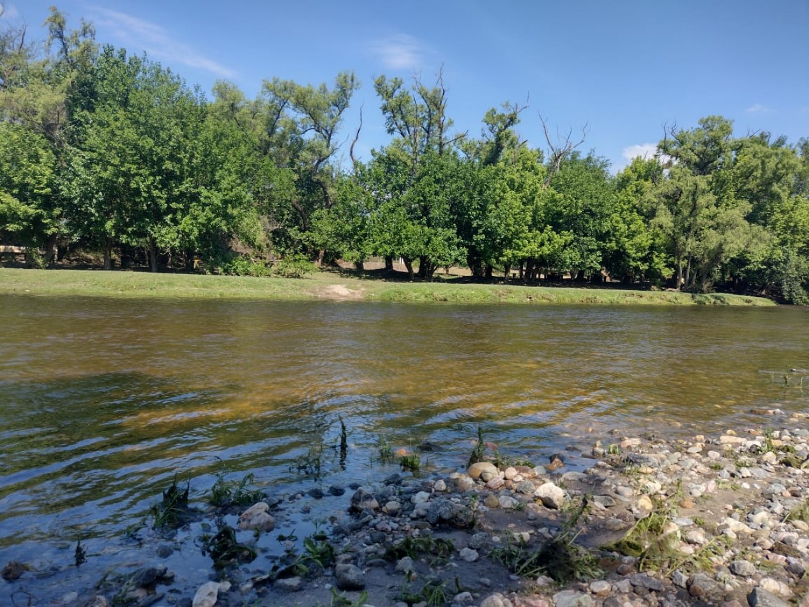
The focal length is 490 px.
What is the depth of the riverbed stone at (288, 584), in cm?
431.2
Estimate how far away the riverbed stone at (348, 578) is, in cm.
429.7
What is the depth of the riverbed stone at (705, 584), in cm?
422.3
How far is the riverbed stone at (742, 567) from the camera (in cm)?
452.3
